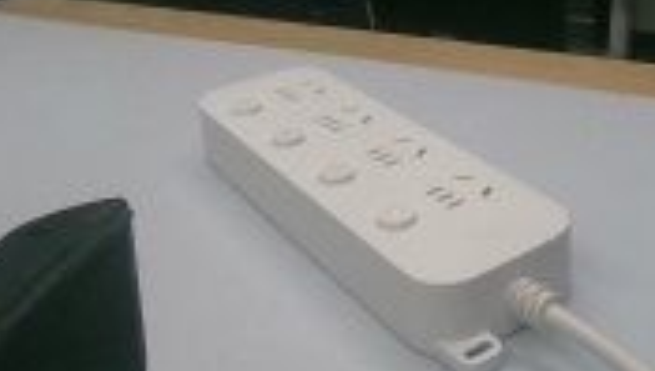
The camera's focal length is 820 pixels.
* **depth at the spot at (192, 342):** 291 millimetres.
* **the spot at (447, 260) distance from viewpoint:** 268 millimetres.
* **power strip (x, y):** (376, 196)
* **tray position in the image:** Not found.
